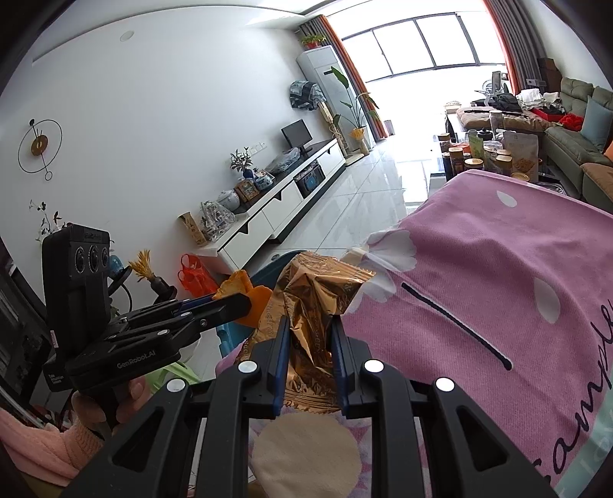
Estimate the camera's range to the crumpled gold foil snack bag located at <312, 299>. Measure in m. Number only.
0.112
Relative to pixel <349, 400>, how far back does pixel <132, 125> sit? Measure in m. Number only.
1.056
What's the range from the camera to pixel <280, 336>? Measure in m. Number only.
0.095
